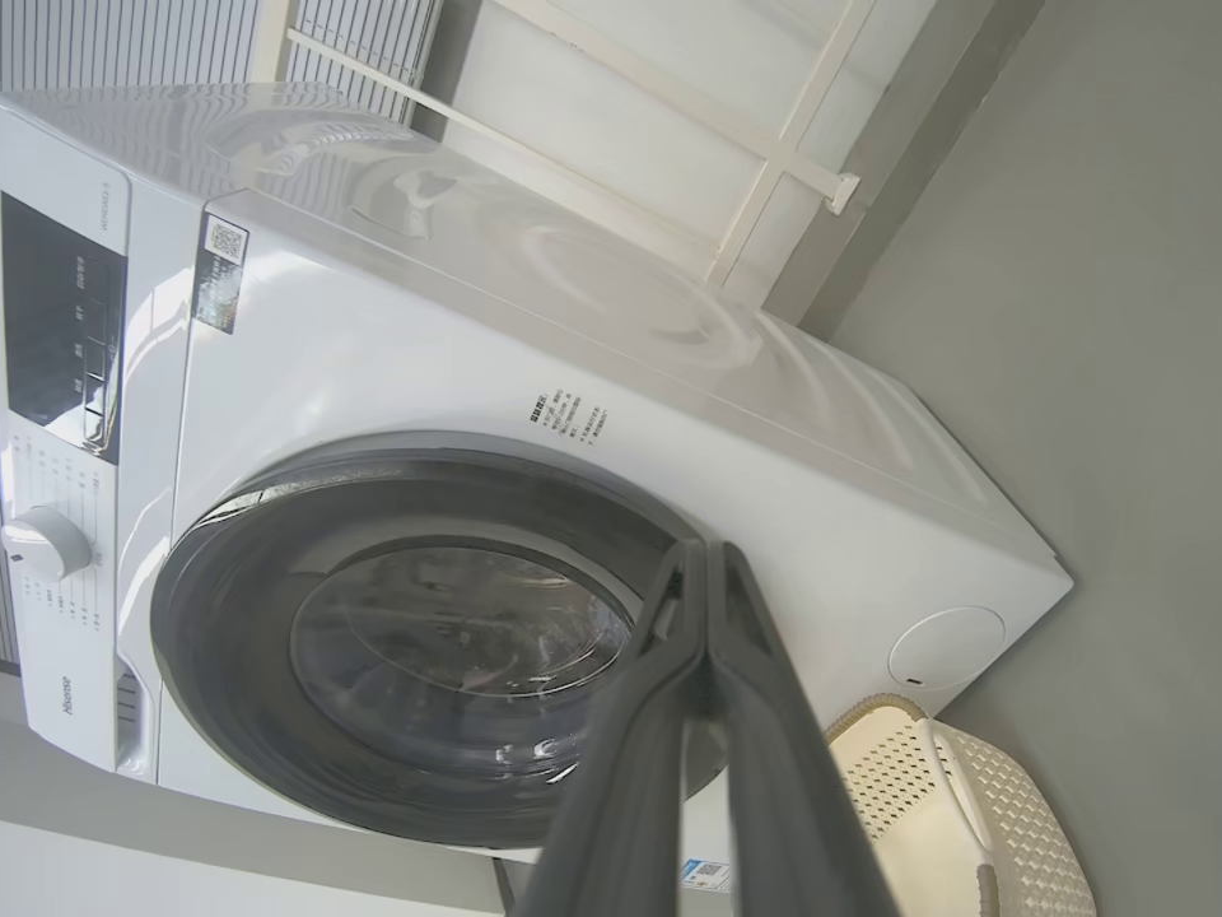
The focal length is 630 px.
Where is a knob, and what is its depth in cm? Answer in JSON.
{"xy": [46, 547], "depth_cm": 42.8}
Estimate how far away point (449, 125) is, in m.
1.193
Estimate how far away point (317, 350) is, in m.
0.377
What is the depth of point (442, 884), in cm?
179.8
